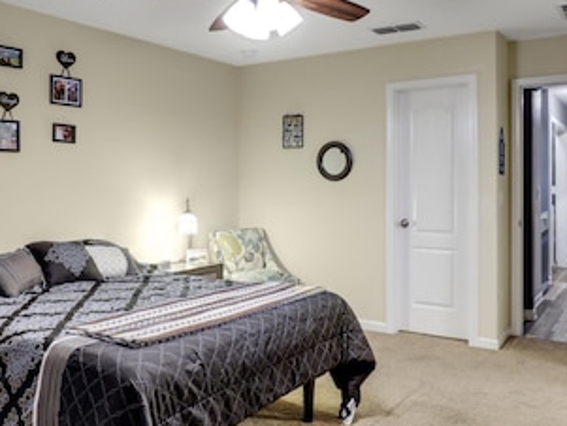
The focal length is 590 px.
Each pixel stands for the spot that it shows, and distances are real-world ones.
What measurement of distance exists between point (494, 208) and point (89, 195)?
3.18 m

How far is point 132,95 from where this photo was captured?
476 centimetres

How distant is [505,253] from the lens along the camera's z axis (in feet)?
16.3

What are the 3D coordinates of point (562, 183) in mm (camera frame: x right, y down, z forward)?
(4334, -476, 9293)

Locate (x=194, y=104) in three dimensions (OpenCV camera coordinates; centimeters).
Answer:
(-83, -102, 539)

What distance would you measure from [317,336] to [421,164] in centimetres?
254

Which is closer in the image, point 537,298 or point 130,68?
point 130,68

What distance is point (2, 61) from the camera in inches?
149

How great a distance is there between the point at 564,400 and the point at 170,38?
12.6 feet

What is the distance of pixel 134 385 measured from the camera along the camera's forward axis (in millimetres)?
2078

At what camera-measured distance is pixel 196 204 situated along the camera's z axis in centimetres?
543

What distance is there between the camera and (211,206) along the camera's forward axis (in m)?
5.61

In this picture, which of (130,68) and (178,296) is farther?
(130,68)

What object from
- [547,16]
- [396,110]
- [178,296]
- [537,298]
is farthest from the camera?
[537,298]

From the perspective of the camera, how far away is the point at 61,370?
2.25 meters

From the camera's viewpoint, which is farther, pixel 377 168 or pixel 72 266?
pixel 377 168

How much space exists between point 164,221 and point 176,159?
569 mm

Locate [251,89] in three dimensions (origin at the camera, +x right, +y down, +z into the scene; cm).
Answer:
(-33, -126, 588)

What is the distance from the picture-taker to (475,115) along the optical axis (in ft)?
15.6

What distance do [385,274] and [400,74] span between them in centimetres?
175

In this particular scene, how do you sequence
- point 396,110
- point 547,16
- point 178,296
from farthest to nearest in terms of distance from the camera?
point 396,110
point 547,16
point 178,296

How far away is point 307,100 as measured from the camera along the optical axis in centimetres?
553

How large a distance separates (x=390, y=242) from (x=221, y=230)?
1575 mm
